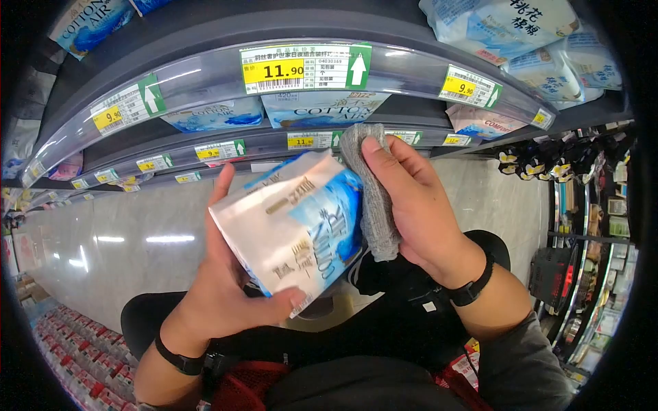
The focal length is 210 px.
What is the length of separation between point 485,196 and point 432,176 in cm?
100.9

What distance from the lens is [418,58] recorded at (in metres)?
0.13

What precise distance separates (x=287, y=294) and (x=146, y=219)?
82.9cm

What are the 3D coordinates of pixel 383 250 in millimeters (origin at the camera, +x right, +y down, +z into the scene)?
(54, 48, 177)

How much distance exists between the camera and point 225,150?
1.089 feet

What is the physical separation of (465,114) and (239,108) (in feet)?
1.31

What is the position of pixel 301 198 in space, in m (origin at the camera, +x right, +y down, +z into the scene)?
(-0.017, 0.001, 0.166)

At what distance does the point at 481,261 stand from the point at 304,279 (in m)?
0.18

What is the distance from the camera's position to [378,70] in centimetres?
13.8

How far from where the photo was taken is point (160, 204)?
0.66 meters

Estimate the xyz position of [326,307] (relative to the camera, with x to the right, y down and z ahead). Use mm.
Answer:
(13, 388, 667)

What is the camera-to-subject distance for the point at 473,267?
165 millimetres

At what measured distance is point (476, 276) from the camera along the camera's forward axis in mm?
168

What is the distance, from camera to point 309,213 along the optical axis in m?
0.16

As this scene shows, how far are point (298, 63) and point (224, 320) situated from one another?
0.22 metres

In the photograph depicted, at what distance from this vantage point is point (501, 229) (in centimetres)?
89.6

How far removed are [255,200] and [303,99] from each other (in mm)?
130

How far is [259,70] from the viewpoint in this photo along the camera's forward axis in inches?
4.89

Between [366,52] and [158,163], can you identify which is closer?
[366,52]

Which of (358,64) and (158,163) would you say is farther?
(158,163)
